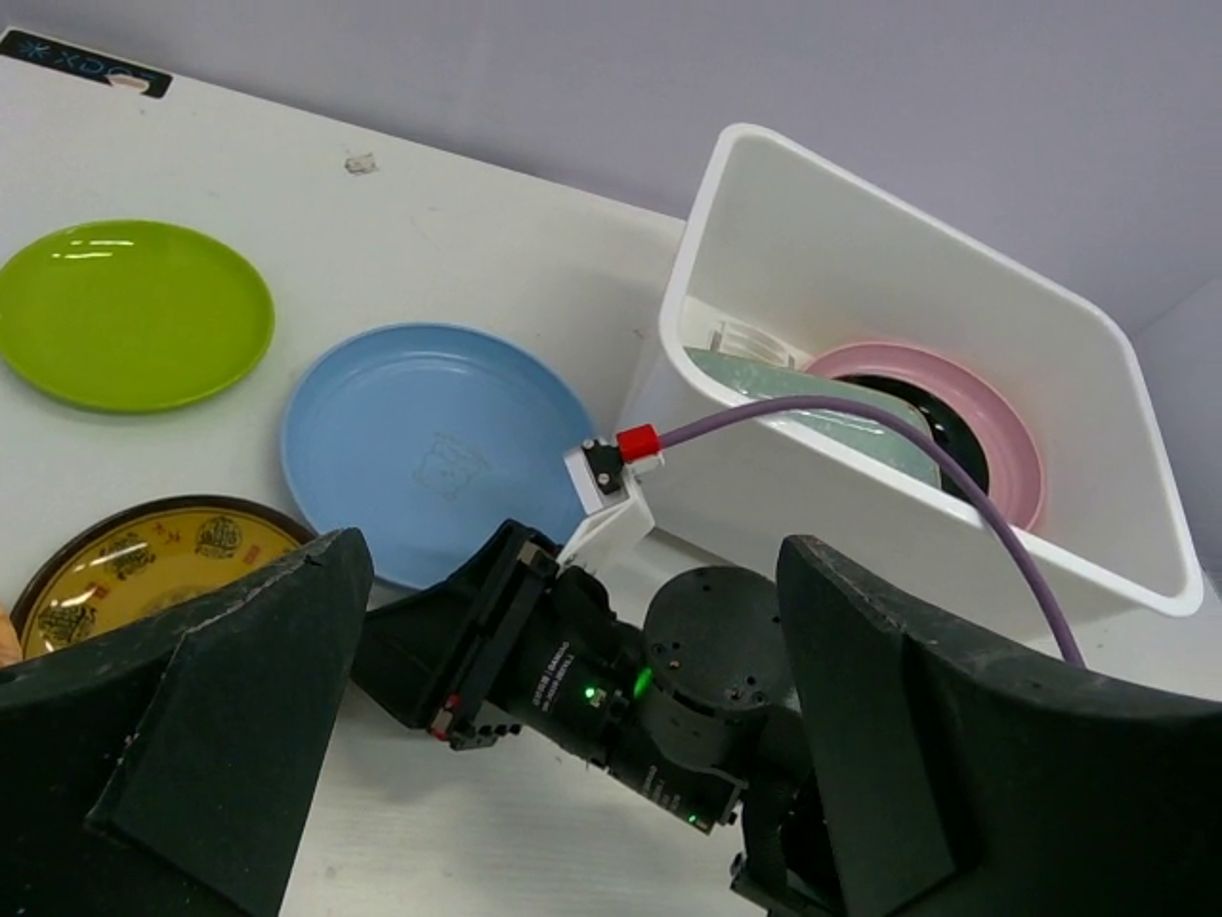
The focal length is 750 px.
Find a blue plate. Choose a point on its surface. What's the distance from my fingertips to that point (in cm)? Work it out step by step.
Where the fingertips would meet: at (569, 550), depth ≈ 14.9 cm
Blue plate: at (426, 434), depth ≈ 48.8 cm
Ahead = object depth − fingertip depth = 48.8 − 14.9 = 33.9 cm
Right of the fingertips ≈ -10.5 cm
Down from the fingertips ≈ -3.7 cm
Total distance = √(ahead² + right² + down²) = √(33.9² + (-10.5)² + (-3.7)²) = 35.7 cm
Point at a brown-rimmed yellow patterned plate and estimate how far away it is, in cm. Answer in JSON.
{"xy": [176, 549], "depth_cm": 39.5}
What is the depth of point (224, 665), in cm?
9.5
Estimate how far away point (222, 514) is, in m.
0.409
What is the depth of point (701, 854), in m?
0.406
